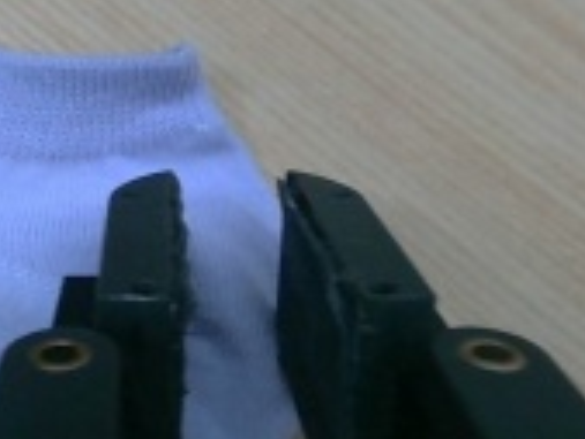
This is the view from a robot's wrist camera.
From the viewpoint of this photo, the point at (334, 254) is 8.1 cm away.
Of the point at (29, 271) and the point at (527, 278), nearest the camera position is the point at (29, 271).
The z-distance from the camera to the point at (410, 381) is 7.6 cm.
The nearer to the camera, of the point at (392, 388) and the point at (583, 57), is the point at (392, 388).
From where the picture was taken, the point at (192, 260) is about 9.6 cm away.
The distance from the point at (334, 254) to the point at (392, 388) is 1.5 cm.
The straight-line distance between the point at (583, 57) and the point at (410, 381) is 9.3 cm.
